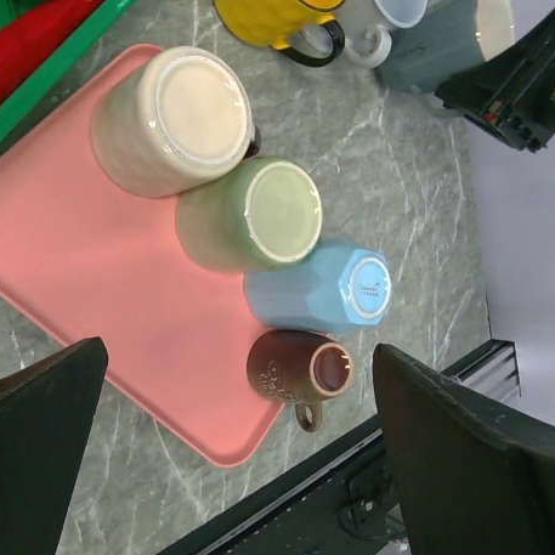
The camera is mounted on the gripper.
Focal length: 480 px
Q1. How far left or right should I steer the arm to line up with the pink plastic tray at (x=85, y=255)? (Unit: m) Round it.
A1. Looks like 0.12 m to the left.

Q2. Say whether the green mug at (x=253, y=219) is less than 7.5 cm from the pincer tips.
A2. nope

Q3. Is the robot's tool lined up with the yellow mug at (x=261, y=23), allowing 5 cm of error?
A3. yep

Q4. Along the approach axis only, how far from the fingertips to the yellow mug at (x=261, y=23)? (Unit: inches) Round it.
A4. 13 in along the approach axis.

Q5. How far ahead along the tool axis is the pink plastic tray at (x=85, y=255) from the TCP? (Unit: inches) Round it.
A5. That'd be 6 in.

